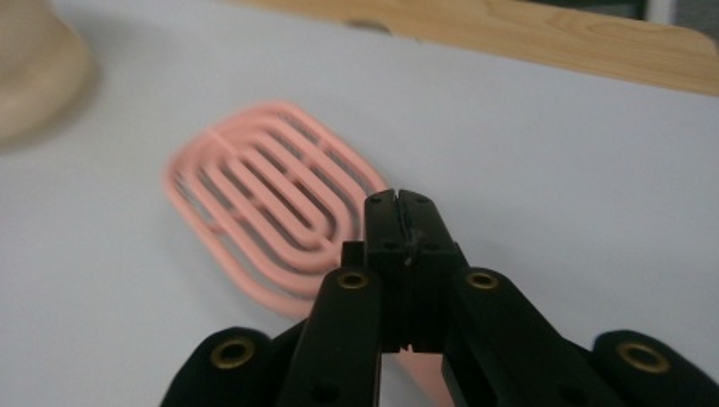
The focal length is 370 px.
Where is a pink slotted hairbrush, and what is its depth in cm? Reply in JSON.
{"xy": [263, 195], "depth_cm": 15.6}
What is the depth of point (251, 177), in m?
0.163
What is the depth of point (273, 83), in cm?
23.6
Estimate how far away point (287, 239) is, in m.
0.155
